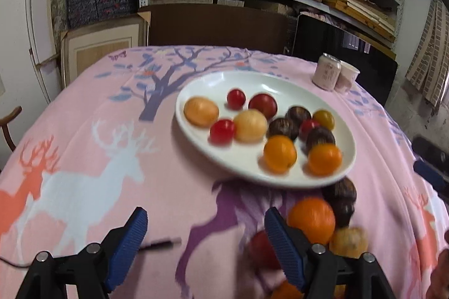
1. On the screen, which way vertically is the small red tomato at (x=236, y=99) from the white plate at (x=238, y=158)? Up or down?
Up.
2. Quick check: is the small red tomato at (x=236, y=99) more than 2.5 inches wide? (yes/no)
No.
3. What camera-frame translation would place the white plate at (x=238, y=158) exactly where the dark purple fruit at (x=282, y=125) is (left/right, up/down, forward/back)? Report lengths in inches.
2.3 inches to the right, 1.6 inches up and 0.4 inches forward.
